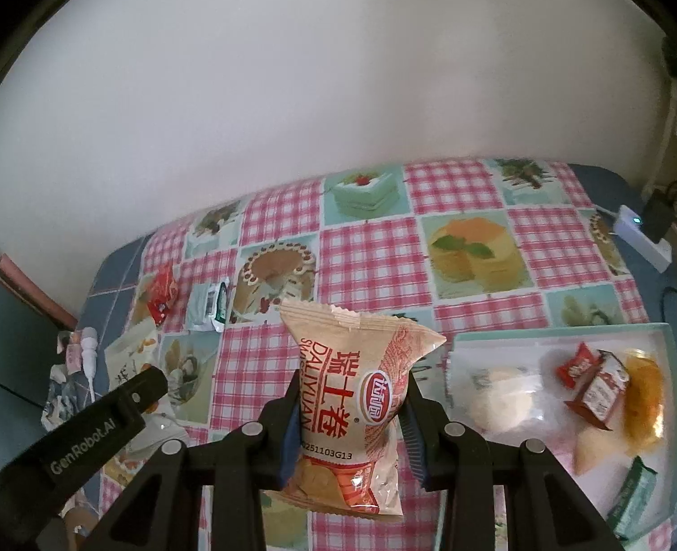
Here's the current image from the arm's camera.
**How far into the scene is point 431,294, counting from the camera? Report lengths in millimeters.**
Approx. 269 mm

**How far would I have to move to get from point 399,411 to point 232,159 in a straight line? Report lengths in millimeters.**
Approx. 439 mm

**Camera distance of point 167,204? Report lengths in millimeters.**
Approx. 472 mm

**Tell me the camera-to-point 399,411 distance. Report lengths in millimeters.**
Approx. 96 mm

